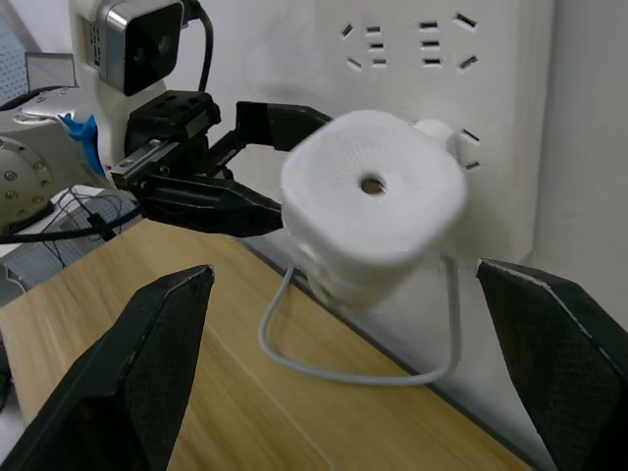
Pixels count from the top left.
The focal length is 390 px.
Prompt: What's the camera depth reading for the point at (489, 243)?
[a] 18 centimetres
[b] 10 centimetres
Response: a

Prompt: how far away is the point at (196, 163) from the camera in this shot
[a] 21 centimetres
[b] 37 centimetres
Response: a

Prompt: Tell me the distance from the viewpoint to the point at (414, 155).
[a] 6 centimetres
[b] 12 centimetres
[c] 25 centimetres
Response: b

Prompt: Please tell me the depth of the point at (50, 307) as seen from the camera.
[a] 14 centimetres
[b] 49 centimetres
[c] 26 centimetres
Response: b

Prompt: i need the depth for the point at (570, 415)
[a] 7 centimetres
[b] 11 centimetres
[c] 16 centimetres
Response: a

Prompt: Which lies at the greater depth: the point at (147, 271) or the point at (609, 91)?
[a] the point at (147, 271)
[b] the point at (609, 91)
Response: a

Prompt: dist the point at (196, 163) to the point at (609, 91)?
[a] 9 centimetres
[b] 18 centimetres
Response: b

